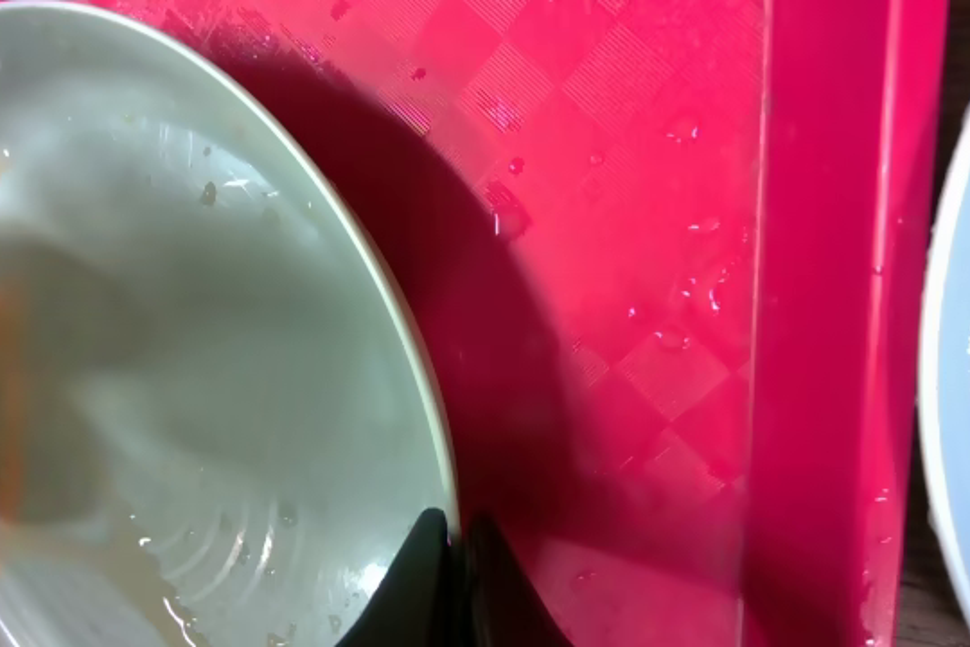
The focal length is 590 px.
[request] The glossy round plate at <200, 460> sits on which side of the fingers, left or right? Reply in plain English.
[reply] Compared with the jaws, the glossy round plate at <200, 460> is off to the left.
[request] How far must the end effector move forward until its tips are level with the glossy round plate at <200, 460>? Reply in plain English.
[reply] The along-axis distance from the fingertips to the glossy round plate at <200, 460> works out to 1.1 in.
